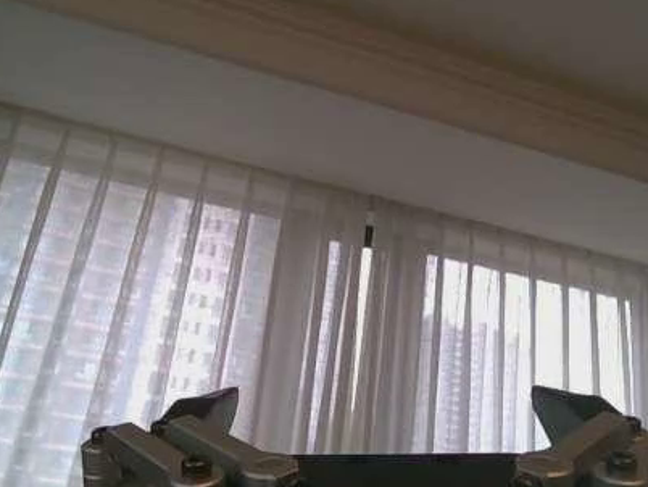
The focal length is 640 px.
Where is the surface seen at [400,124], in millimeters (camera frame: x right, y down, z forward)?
(262, -403, 2162)

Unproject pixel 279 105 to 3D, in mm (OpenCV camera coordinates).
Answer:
(-148, -467, 2173)

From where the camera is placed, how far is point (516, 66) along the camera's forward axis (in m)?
2.155

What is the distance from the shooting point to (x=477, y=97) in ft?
7.068

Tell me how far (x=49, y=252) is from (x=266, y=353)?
0.927 meters

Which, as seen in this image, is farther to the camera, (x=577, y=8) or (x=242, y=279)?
(x=242, y=279)

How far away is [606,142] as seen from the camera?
2260 mm

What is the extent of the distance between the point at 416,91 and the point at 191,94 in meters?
0.765

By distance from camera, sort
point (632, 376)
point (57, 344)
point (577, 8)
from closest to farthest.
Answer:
point (577, 8), point (57, 344), point (632, 376)

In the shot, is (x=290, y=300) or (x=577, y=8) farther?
(x=290, y=300)

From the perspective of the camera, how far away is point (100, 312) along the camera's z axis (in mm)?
2465

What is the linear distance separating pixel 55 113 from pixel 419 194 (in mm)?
1488

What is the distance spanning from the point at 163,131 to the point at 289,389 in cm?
113.9

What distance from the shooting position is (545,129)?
2.205 meters

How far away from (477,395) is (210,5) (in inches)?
76.80

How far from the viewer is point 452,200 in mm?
2726

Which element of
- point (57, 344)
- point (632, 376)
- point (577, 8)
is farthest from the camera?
point (632, 376)

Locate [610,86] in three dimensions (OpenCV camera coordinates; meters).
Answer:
(0.999, -0.549, 2.175)

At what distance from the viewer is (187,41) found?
76.25 inches

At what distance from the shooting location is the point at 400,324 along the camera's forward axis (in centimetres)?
283.4

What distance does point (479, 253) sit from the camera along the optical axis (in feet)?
10.075

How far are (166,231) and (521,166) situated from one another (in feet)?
4.681

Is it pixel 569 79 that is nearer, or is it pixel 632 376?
pixel 569 79
